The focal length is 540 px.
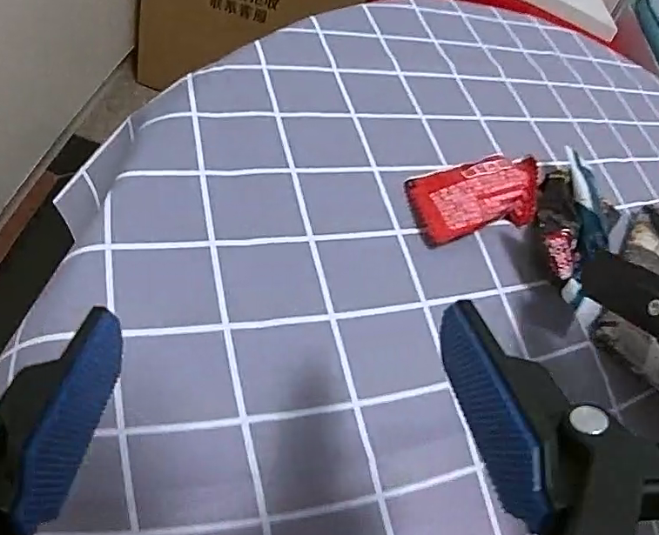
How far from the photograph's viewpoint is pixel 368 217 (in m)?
0.22

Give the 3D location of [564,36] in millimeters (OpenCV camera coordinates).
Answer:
(192, -174, 368)

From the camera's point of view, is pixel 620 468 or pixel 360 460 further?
pixel 360 460

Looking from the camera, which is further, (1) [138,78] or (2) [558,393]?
(1) [138,78]

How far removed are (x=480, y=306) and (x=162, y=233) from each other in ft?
0.42

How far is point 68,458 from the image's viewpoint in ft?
0.27

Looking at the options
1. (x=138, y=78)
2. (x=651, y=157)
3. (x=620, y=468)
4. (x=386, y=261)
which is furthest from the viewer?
(x=138, y=78)

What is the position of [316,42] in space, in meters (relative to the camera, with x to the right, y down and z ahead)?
(-0.006, -0.123, 0.274)

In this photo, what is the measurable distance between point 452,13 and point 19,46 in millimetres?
670

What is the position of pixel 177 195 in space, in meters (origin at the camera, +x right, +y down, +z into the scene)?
(-0.059, -0.027, 0.201)

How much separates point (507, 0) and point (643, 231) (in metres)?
1.15

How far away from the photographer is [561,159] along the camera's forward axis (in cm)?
28.1

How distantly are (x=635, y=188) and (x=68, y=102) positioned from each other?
0.97 metres

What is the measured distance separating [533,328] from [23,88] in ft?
2.75

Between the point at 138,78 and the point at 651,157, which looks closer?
the point at 651,157

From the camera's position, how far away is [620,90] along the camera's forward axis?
35.1 centimetres

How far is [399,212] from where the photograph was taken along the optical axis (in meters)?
0.23

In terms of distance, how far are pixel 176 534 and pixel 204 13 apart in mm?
1031

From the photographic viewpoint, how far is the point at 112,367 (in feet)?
0.36

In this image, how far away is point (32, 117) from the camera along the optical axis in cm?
80.3

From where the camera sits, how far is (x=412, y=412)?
0.18 m

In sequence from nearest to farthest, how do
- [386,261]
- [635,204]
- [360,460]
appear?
[360,460] → [386,261] → [635,204]

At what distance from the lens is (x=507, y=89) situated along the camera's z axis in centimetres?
30.2
